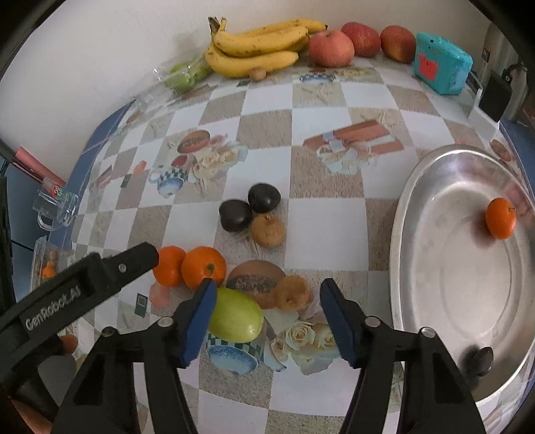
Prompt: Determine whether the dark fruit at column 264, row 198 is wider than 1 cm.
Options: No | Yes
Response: Yes

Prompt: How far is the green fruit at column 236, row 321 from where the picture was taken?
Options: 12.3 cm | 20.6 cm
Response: 12.3 cm

